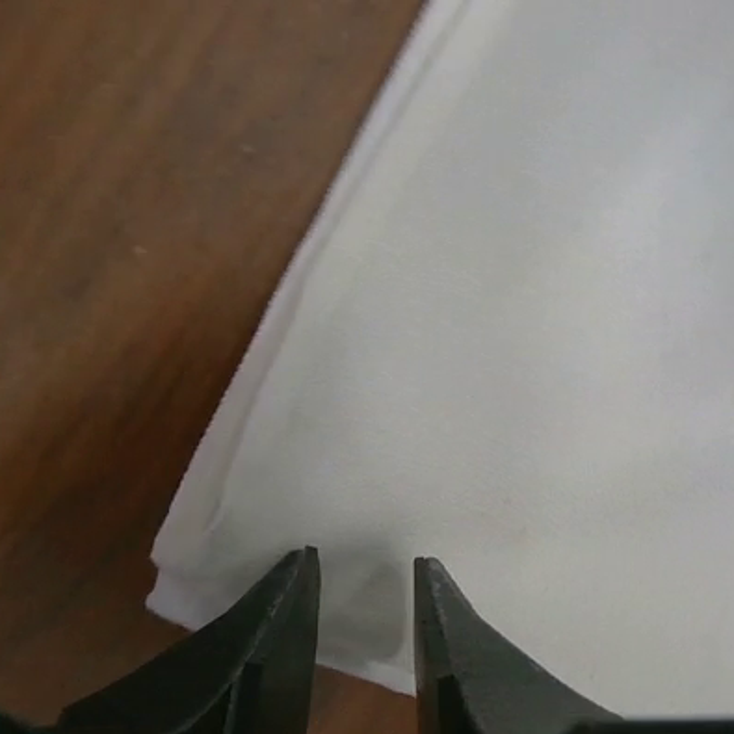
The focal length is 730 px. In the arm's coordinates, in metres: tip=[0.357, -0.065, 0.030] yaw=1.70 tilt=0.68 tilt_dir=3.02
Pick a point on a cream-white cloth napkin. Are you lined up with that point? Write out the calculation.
Cream-white cloth napkin: pixel (621, 339)
Going straight down, the gripper lands at: (352, 546)
Gap right in the picture: about 0.063 m
Gap up in the picture: about 0.047 m
Picture right, in the arm's axes = (cos(yaw), sin(yaw)) = (cos(1.70), sin(1.70)) = (-0.129, 0.992)
Picture up, in the arm's axes = (-sin(yaw), cos(yaw)) = (-0.992, -0.129)
Move = gap right * picture right + gap up * picture up = 0.063 * (-0.129, 0.992) + 0.047 * (-0.992, -0.129) = (-0.055, 0.056) m
Target = tip + move = (0.357, -0.065) + (-0.055, 0.056) = (0.302, -0.009) m
Length of the move = sqrt((-0.055)^2 + 0.056^2) = 0.078 m
Lined up (within 0.02 m)? 0.078 >= 0.02, so no
